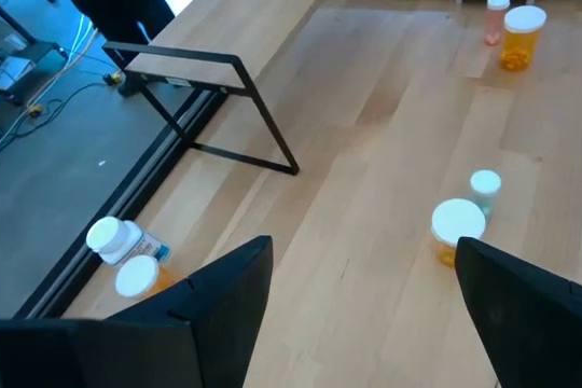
Which way should the end effector shift to line up with the smaller white-capped bottle located at (485, 179), left or right?
Answer: Easy: right.
How far is the white bottle located at (116, 238) displaced sideways from the gripper fingers?
Answer: Probably 25 centimetres to the left.
How far is the white bottle located at (116, 238) in front of your fingers, counting only the gripper's forward direction?
Answer: 24 centimetres or so.
Question for the scene: gripper goes 10 centimetres ahead in its facing direction — is the smaller white-capped bottle located at (485, 179) still beyond it? (yes/no)
Answer: Yes
